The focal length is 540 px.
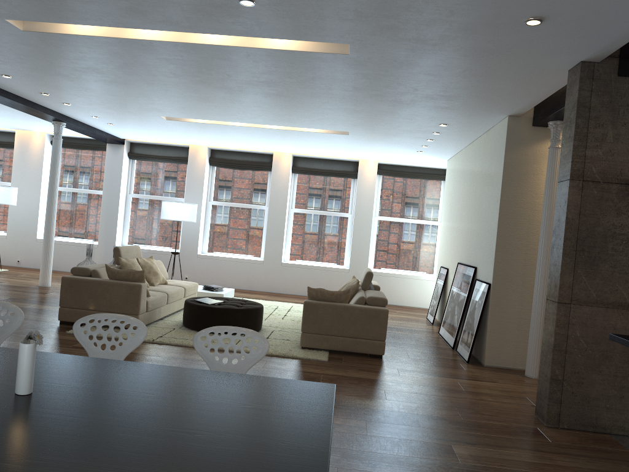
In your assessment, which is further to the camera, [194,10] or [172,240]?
[172,240]

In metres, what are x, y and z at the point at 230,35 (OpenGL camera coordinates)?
(-0.71, 1.69, -4.60)

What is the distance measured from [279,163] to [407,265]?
11.6 feet

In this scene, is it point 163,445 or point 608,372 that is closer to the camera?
point 163,445

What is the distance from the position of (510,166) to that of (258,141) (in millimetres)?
5156

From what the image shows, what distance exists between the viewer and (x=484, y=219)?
715 centimetres

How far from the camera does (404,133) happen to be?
8186 mm

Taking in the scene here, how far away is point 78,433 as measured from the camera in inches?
66.4

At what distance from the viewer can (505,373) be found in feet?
20.3

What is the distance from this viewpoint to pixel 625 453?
4.03m

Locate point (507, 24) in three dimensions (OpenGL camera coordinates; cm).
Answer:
(136, 149, -385)

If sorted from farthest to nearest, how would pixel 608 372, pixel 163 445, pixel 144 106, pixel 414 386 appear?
pixel 144 106 → pixel 414 386 → pixel 608 372 → pixel 163 445

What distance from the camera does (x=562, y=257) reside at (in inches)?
175

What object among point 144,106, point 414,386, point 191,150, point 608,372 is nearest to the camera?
point 608,372

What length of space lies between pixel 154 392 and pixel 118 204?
1049cm

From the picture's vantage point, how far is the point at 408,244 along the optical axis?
11838 millimetres

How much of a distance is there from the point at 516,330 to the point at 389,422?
9.59 ft

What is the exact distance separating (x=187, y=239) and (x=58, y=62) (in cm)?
613

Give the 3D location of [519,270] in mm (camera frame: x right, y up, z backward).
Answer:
(2440, -405, -6469)

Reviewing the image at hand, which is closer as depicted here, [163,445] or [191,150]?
[163,445]

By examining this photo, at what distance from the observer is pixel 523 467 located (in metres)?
3.59

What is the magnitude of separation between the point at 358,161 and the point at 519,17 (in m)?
8.16

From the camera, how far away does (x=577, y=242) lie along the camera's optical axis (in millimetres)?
4433
